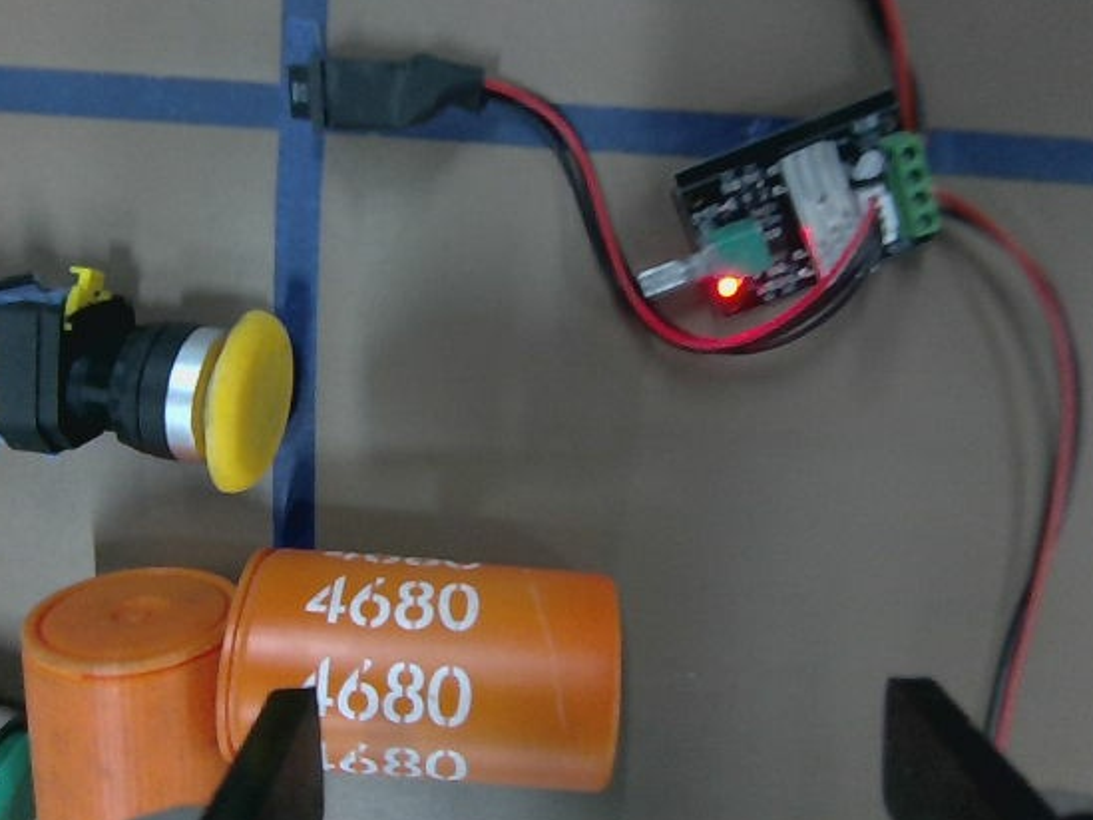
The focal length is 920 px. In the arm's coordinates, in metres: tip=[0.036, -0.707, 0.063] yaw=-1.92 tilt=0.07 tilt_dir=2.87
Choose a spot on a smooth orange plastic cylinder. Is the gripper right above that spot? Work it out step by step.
Smooth orange plastic cylinder: pixel (448, 669)
Spot straight below the gripper: (581, 613)
Offset right in the image ≈ -0.028 m
Offset up in the image ≈ -0.008 m
Image right, in the arm's axes = (cos(yaw), sin(yaw)) = (cos(-1.92), sin(-1.92)) = (-0.342, -0.940)
Image up, in the arm's axes = (-sin(yaw), cos(yaw)) = (0.940, -0.342)
Move = offset right × image right + offset up × image up = -0.028 × (-0.342, -0.940) + (-0.008) × (0.940, -0.342) = (0.002, 0.029) m
New position = tip + move = (0.036, -0.707) + (0.002, 0.029) = (0.038, -0.678) m
Distance to move = √(0.002² + 0.029²) = 0.029 m
Lined up (within 0.02 m)? 0.029 ≥ 0.02, so no
